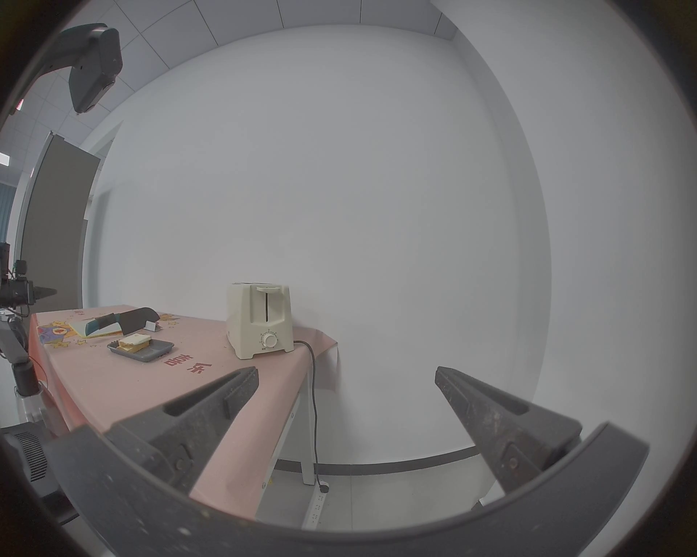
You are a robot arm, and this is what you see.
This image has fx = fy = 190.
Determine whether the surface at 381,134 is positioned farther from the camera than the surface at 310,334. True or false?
True.

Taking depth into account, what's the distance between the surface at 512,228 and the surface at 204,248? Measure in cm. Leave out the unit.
139.0

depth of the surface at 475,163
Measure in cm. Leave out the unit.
72.1

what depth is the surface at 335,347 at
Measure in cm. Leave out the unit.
68.7

